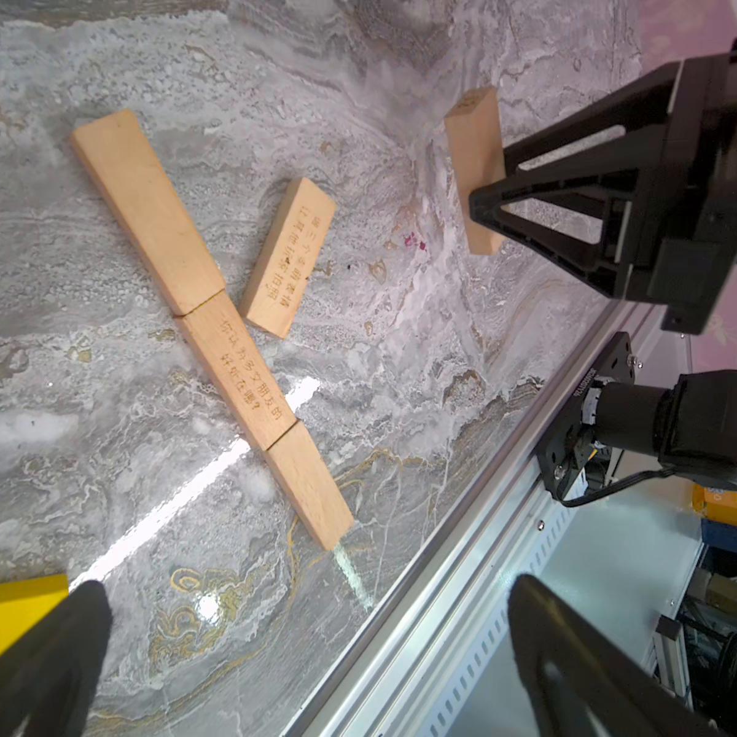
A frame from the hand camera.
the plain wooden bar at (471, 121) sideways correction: 3.0 in to the right
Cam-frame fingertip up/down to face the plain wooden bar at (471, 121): Up
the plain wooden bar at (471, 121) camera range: 7.5 in
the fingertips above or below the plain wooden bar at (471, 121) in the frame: Below
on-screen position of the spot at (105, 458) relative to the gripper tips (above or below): Above
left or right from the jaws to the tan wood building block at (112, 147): Left
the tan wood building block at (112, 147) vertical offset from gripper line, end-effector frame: 3.4 in up
